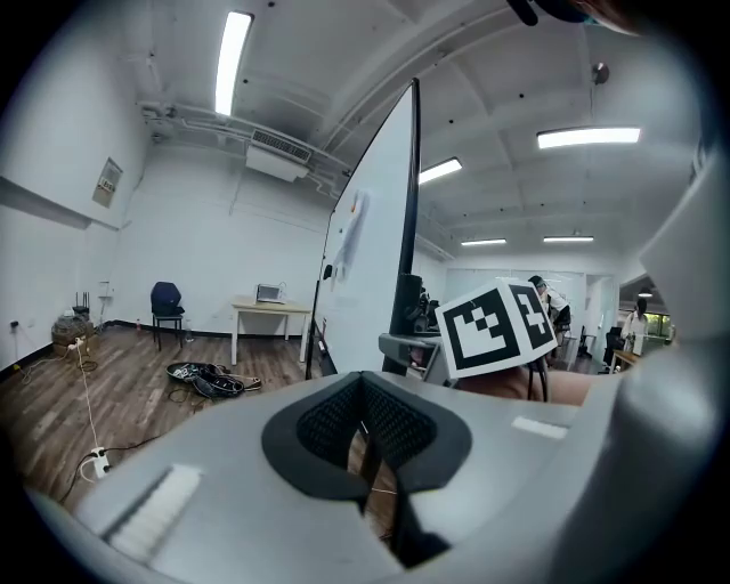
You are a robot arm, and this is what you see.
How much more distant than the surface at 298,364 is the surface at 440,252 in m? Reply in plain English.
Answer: Depth difference is 2.83 metres.
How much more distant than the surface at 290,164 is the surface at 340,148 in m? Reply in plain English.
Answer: Depth difference is 0.43 metres.
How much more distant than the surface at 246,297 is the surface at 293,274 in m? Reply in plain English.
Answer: Depth difference is 0.58 metres.
